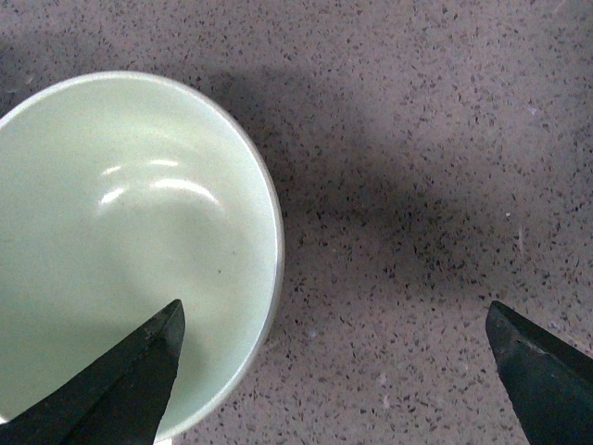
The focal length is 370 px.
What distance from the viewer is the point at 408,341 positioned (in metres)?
0.166

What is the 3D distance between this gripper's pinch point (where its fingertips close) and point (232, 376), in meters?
0.040

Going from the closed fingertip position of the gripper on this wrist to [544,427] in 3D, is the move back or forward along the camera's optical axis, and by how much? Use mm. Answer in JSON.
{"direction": "back", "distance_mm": 20}

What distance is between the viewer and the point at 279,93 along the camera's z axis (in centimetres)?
18.7

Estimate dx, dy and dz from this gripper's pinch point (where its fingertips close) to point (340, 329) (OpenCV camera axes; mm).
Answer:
(12, 25, 70)

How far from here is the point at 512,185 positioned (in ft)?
0.548

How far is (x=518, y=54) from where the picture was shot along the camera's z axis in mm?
173

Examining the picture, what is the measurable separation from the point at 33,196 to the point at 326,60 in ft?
0.495

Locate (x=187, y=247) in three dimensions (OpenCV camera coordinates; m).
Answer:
(-0.055, 0.010, 0.184)

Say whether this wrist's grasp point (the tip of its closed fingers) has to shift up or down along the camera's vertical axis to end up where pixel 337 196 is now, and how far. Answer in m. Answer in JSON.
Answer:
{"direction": "up", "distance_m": 0.037}

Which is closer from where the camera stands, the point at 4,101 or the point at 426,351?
the point at 426,351

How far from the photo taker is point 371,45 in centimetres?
18.3

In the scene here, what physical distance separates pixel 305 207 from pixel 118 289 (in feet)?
0.340

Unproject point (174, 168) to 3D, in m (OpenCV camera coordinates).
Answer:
(-0.060, -0.029, 0.181)

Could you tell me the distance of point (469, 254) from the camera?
0.167m

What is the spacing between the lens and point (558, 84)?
0.555 ft

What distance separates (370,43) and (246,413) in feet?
0.623

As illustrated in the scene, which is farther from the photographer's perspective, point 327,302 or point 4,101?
point 4,101

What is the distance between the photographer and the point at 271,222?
120mm

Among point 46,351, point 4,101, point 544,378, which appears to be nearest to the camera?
point 544,378

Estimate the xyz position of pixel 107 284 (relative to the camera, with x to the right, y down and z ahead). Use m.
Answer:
(-0.095, 0.029, 0.185)

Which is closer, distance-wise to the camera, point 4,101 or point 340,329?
point 340,329

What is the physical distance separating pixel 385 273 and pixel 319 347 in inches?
1.81

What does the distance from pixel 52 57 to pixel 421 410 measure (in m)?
0.267

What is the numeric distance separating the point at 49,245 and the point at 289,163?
0.393 feet

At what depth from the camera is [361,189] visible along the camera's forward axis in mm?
176

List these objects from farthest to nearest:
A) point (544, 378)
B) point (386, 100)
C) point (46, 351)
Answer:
point (386, 100) > point (46, 351) > point (544, 378)
